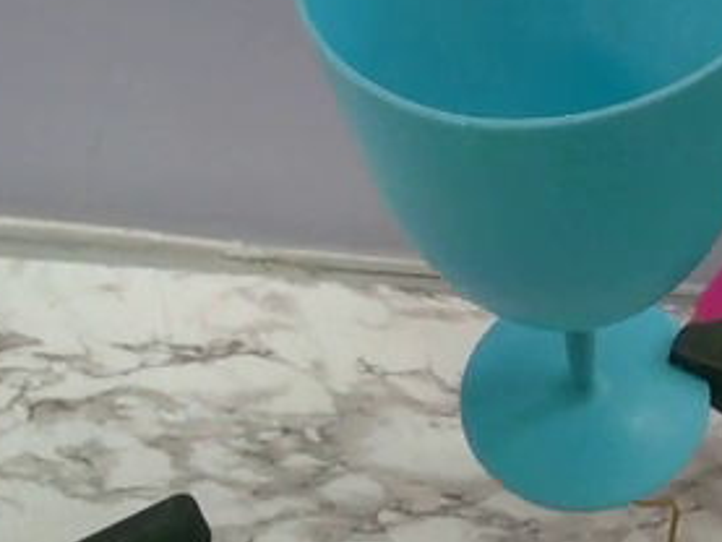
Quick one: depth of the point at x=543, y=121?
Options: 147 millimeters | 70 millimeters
147 millimeters
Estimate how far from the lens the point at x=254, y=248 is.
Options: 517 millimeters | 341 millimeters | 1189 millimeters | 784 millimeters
784 millimeters
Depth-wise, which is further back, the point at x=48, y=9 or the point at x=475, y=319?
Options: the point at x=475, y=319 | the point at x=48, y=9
the point at x=475, y=319
